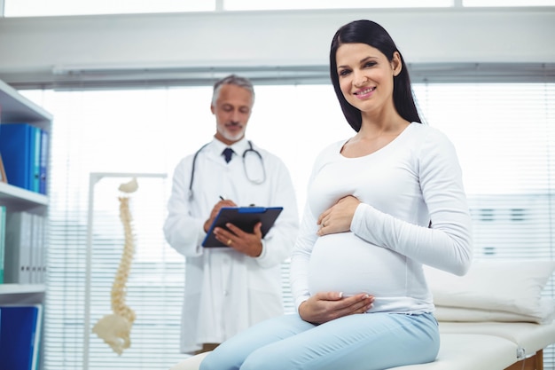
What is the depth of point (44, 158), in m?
3.29
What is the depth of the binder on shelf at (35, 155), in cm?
320.9
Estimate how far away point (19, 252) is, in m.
3.04
